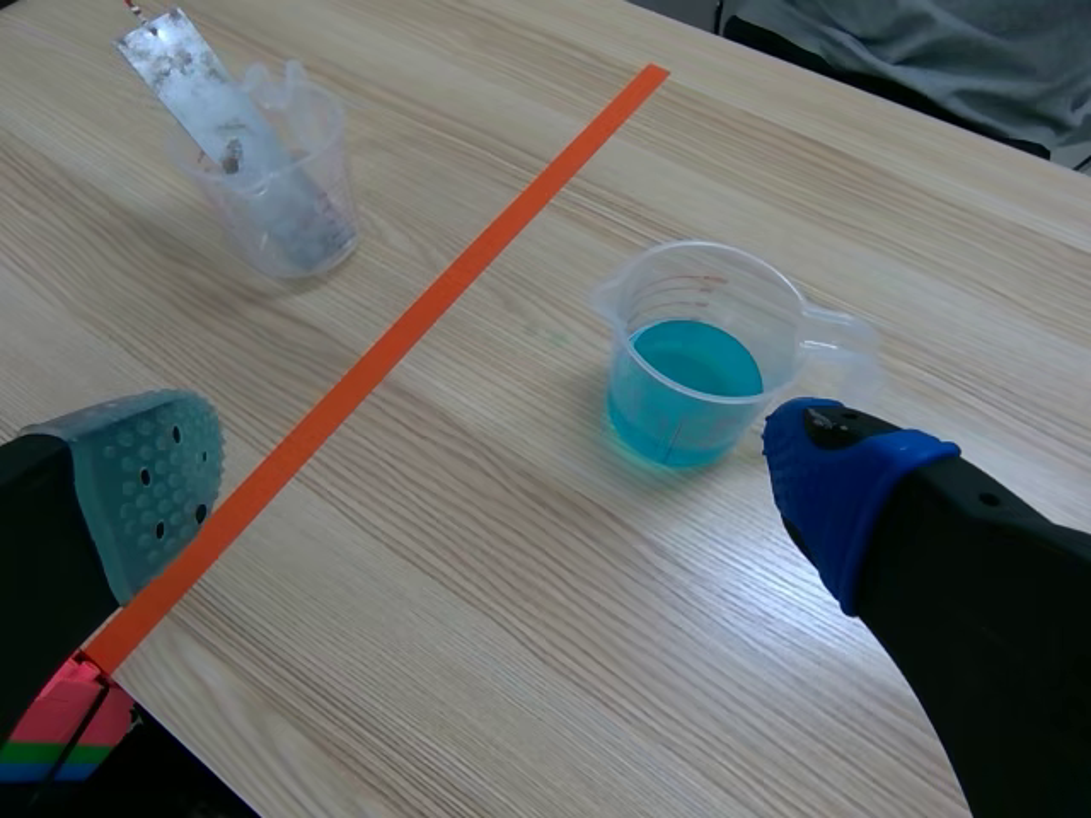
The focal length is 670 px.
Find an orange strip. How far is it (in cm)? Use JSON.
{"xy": [256, 493], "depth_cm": 35.3}
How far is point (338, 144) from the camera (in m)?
0.363
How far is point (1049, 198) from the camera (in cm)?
45.4
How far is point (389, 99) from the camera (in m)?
0.503
